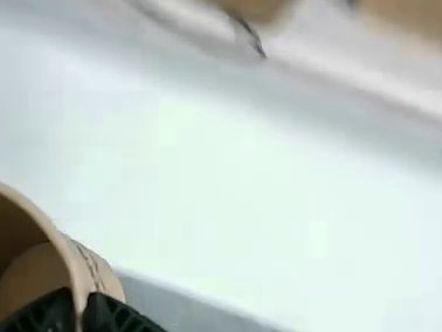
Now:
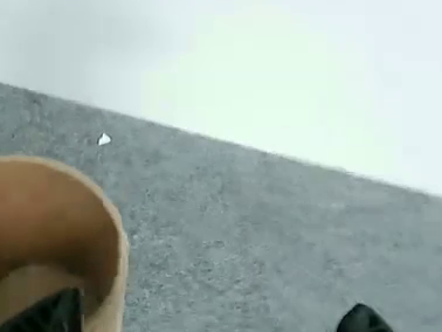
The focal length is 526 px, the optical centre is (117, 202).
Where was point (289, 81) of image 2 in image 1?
[146, 217]
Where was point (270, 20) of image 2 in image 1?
[131, 168]
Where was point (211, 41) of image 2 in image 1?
[85, 178]
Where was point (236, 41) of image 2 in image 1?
[105, 181]
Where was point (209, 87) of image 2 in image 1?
[83, 215]
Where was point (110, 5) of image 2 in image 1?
[4, 139]
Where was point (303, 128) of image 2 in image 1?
[158, 257]
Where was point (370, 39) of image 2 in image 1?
[204, 191]
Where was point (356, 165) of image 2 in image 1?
[200, 293]
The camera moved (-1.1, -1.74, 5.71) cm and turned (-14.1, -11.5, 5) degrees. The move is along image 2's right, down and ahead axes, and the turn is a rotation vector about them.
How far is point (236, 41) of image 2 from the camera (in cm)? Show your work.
Match in image 1: (105, 181)
Lens distortion: small
With the camera's turn undone = (105, 181) rotated by (14.1, 11.5, -5) degrees = (206, 42)
Disparity in x = 206 - 236 = -30 px
Pixels from centre = 206 - 117 = 89 px
Depth = (focal length × move right - pixels from centre × move ahead) / disparity = (526 × (-1.1) - 89 × 5.71) / (-30) = (-578.6 - 508.19) / (-30) = -1086.79 / (-30) = 36.2 cm
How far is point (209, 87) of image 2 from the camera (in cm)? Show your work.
Match in image 1: (83, 215)
Lens distortion: small
With the camera's turn undone = (83, 215) rotated by (14.1, 11.5, -5) degrees = (185, 81)
Disparity in x = 185 - 209 = -24 px
Pixels from centre = 185 - 117 = 68 px
Depth = (focal length × move right - pixels from centre × move ahead) / disparity = (526 × (-1.1) - 68 × 5.71) / (-24) = (-578.6 - 388.28) / (-24) = -966.88 / (-24) = 40.3 cm
